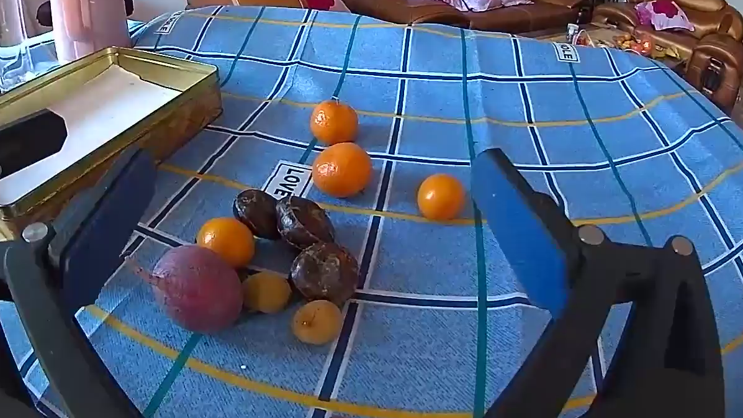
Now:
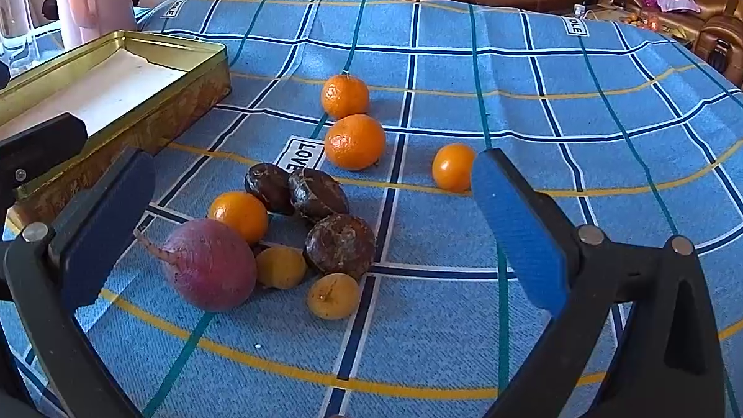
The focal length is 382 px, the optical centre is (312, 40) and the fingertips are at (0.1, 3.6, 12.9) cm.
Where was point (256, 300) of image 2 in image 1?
[242, 324]
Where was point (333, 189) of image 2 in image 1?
[319, 217]
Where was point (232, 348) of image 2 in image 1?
[219, 368]
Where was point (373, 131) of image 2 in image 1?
[360, 159]
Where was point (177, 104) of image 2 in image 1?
[168, 124]
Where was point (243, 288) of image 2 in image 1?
[230, 312]
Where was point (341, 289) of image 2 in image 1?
[324, 315]
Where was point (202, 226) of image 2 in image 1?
[190, 252]
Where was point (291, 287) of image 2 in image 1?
[276, 312]
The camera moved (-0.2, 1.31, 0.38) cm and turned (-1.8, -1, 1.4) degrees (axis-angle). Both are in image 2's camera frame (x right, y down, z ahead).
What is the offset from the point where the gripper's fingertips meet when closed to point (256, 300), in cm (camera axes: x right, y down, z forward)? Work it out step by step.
In image 1: (242, 324)
Lens distortion: too large to triangulate
Depth ≈ 17.3 cm
Right of the camera ≈ -3.1 cm
Down from the camera ≈ 14.3 cm
From the fingertips = (right, down, depth) − fingertips = (-3.1, 14.3, 17.3) − (0.1, 3.6, 12.9) = (-3.2, 10.7, 4.4) cm
Between the fingers? no
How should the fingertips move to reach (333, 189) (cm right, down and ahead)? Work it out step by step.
In image 1: (319, 217)
Lens distortion: too large to triangulate
Depth ≈ 22.8 cm
Right of the camera ≈ 1.3 cm
Down from the camera ≈ 9.4 cm
From the fingertips = (right, down, depth) − fingertips = (1.3, 9.4, 22.8) − (0.1, 3.6, 12.9) = (1.2, 5.8, 9.9) cm
Between the fingers? no
